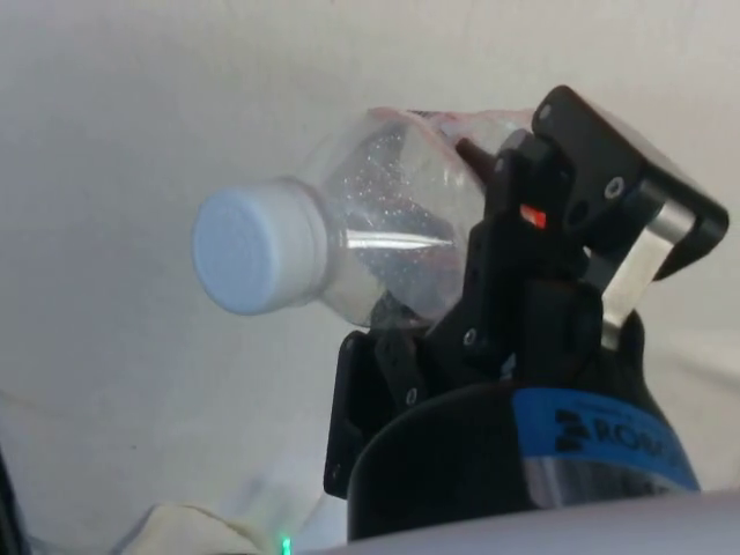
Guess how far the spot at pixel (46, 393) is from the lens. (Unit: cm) 64 centimetres.
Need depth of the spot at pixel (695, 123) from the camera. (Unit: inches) 22 inches.
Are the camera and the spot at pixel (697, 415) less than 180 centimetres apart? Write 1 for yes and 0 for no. 1
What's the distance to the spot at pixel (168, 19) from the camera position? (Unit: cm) 46 centimetres.
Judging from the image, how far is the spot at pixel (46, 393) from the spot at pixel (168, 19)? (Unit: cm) 36 centimetres.
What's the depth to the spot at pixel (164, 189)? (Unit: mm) 533 millimetres.
